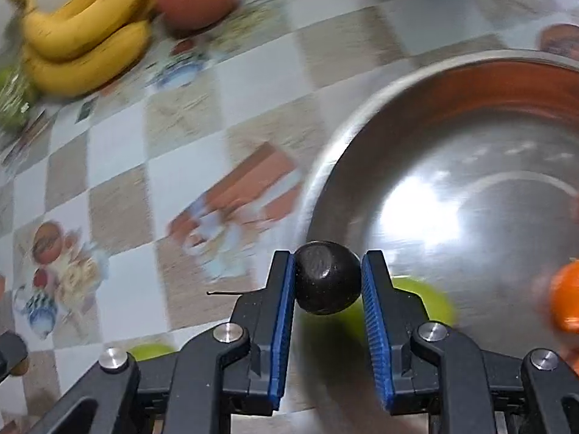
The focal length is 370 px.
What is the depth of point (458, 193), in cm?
19.4
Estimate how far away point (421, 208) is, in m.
0.195
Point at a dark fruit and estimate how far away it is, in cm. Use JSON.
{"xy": [327, 276], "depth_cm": 12.1}
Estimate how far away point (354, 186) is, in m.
0.193
